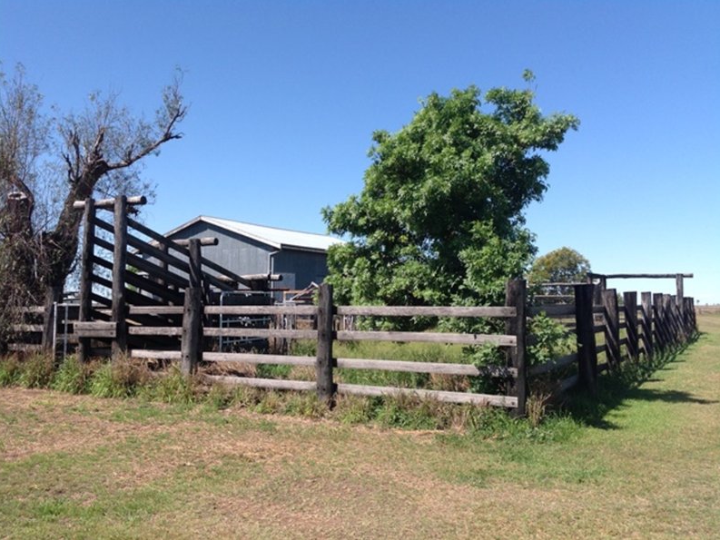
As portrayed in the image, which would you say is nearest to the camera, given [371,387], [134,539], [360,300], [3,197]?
[134,539]

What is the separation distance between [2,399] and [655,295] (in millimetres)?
17839

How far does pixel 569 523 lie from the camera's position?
15.9 feet

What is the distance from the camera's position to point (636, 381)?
41.4 feet

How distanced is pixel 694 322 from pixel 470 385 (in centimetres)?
2382

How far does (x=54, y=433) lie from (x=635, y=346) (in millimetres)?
13261

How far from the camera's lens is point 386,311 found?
29.9 ft

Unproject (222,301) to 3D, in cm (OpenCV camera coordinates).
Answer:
(-338, 78, 1520)

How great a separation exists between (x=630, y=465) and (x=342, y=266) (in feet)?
20.5

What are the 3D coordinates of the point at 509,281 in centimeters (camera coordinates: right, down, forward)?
(199, 16, 820)

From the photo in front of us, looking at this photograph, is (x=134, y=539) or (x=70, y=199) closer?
(x=134, y=539)

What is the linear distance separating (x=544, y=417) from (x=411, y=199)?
418 centimetres

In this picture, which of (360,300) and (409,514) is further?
(360,300)

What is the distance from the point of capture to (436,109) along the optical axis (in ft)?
36.7

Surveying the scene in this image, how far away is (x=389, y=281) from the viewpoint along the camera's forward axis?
418 inches

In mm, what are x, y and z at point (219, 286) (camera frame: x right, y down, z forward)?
(-3420, 397, 15001)

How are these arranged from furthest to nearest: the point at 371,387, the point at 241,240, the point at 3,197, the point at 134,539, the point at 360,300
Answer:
1. the point at 241,240
2. the point at 3,197
3. the point at 360,300
4. the point at 371,387
5. the point at 134,539

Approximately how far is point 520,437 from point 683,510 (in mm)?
2427

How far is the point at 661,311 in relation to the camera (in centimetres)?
1937

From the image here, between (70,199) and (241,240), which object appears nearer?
(70,199)

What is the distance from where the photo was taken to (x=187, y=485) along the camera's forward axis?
5.77 meters

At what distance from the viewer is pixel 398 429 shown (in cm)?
803

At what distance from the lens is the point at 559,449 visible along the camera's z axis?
705cm
